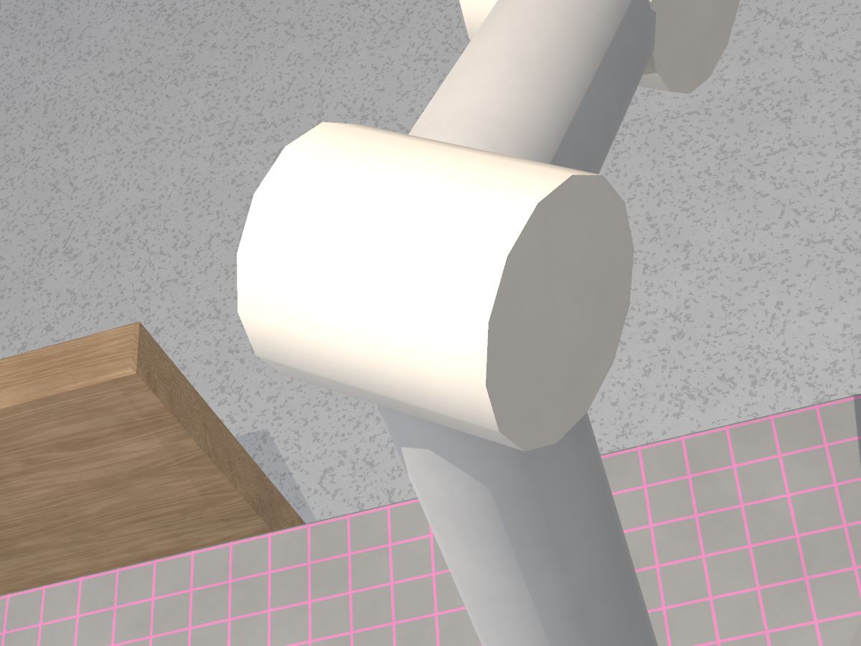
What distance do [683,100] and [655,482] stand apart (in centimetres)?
153.3

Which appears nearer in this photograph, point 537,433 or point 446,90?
point 537,433

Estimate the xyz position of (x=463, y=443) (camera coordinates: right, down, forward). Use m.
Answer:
(0.010, 0.037, 0.521)

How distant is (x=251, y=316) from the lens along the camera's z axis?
1.669 ft

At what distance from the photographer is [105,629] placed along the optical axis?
1.041 metres

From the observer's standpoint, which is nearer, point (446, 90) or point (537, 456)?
point (537, 456)

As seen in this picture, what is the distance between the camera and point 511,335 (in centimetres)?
46.9

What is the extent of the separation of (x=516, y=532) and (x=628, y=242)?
0.107 metres

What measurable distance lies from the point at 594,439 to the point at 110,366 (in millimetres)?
1191

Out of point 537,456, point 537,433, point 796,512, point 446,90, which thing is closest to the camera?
point 537,433

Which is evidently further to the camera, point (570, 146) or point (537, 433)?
point (570, 146)

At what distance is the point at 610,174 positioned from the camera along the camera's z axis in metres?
2.391

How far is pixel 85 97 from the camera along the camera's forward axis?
2.899 metres

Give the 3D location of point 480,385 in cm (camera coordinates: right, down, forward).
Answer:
(1.4, 1.7, 46.5)

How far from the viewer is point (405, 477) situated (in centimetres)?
220.9

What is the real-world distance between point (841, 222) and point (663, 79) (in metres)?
1.589

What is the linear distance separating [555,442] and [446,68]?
7.120 ft

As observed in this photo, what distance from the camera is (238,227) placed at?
101.83 inches

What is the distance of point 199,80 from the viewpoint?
2.821 meters

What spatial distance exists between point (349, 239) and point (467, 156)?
0.043 m

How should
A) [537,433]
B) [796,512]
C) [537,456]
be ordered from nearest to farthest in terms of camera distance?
1. [537,433]
2. [537,456]
3. [796,512]

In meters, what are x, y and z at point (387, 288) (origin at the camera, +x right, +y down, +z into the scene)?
(-0.012, -0.010, 0.475)

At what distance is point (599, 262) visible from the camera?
1.649 feet
